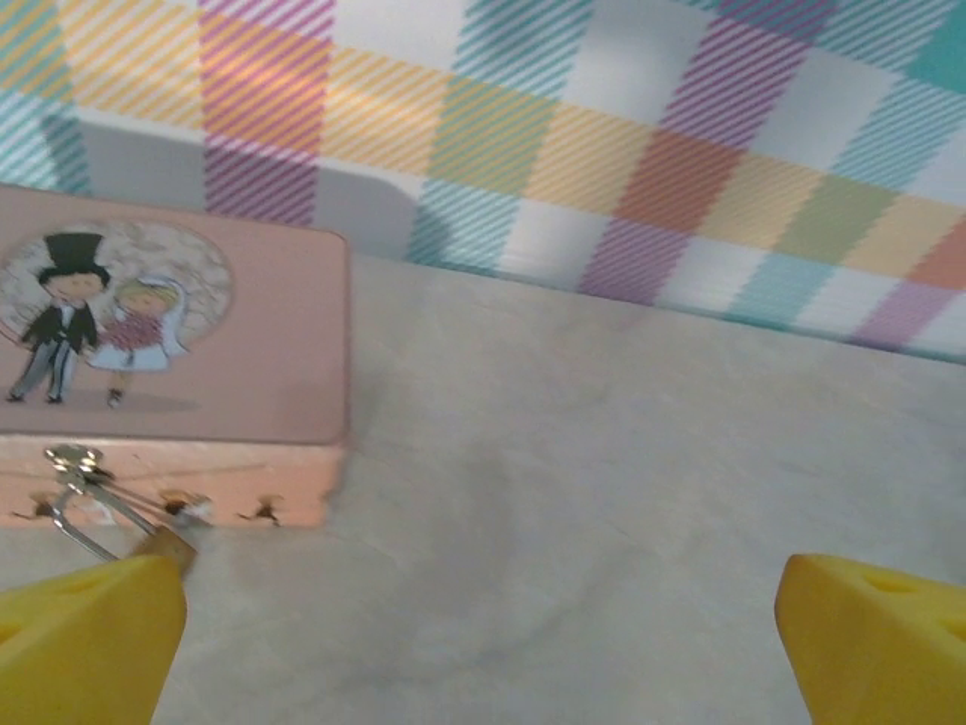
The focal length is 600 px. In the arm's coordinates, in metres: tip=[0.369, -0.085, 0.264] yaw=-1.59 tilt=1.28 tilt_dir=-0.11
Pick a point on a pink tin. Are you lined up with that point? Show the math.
Pink tin: at (228, 340)
Where the gripper would land if lowered straight down: below the picture
Gap right in the picture ≈ -0.092 m
Gap up in the picture ≈ 0.195 m
Picture right, in the arm's axes = (cos(yaw), sin(yaw)) = (cos(-1.59), sin(-1.59)) = (-0.019, -1.000)
Picture up, in the arm's axes = (-sin(yaw), cos(yaw)) = (1.000, -0.019)
Move = gap right × picture right + gap up × picture up = -0.092 × (-0.019, -1.000) + 0.195 × (1.000, -0.019) = (0.197, 0.088) m
New position = tip + move = (0.369, -0.085) + (0.197, 0.088) = (0.566, 0.003) m
Distance to move = √(0.197² + 0.088²) = 0.216 m
Lined up (within 0.02 m)? 0.216 ≥ 0.02, so no
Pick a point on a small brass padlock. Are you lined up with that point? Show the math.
Small brass padlock: at (171, 541)
Where the gripper would land if lowered straight down: below the picture
Gap right in the picture ≈ -0.097 m
Gap up in the picture ≈ 0.114 m
Picture right, in the arm's axes = (cos(yaw), sin(yaw)) = (cos(-1.59), sin(-1.59)) = (-0.019, -1.000)
Picture up, in the arm's axes = (-sin(yaw), cos(yaw)) = (1.000, -0.019)
Move = gap right × picture right + gap up × picture up = -0.097 × (-0.019, -1.000) + 0.114 × (1.000, -0.019) = (0.116, 0.095) m
New position = tip + move = (0.369, -0.085) + (0.116, 0.095) = (0.485, 0.010) m
Distance to move = √(0.116² + 0.095²) = 0.150 m
Lined up (within 0.02 m)? 0.150 ≥ 0.02, so no
